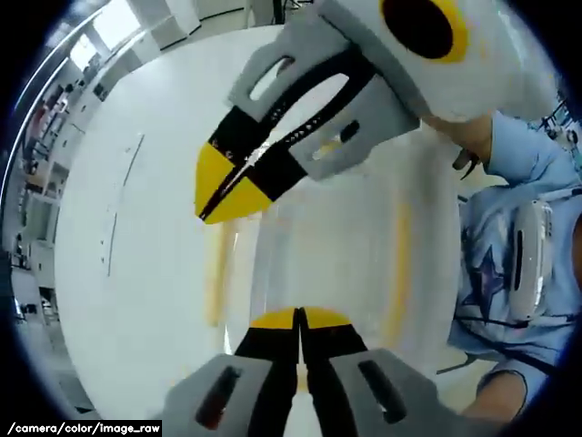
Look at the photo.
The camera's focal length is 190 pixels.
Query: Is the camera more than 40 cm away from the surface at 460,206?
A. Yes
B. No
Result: B.
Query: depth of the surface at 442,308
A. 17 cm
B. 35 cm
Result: A.
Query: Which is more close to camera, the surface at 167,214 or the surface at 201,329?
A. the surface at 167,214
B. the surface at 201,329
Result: B.
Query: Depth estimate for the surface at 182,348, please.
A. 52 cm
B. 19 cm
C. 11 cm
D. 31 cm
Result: B.
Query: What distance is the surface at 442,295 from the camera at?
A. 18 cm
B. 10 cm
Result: A.
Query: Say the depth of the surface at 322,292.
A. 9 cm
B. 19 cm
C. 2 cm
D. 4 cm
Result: B.
